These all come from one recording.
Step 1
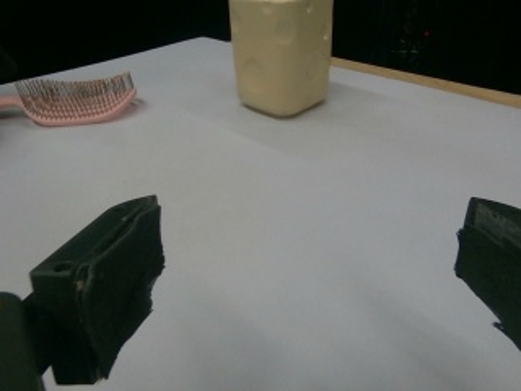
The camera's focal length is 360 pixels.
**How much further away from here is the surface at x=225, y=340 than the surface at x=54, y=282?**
Something like 0.107 m.

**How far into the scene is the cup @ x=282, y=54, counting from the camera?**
Roughly 0.321 m from the viewpoint.

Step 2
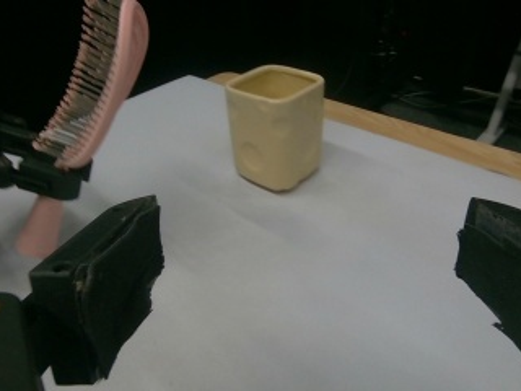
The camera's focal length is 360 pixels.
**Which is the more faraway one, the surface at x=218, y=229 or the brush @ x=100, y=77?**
the surface at x=218, y=229

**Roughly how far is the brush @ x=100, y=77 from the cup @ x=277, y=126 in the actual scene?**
Best guess: 0.160 m.

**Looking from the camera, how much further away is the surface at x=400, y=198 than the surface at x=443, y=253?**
About 0.062 m further away.

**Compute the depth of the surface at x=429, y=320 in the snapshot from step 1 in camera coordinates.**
It's 0.170 m away.

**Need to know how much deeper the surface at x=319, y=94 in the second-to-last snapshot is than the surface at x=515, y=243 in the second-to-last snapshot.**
0.304 m.

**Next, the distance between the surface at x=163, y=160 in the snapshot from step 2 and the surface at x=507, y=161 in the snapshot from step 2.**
0.436 m or so.

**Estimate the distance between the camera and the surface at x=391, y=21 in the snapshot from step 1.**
Roughly 1.569 m from the viewpoint.

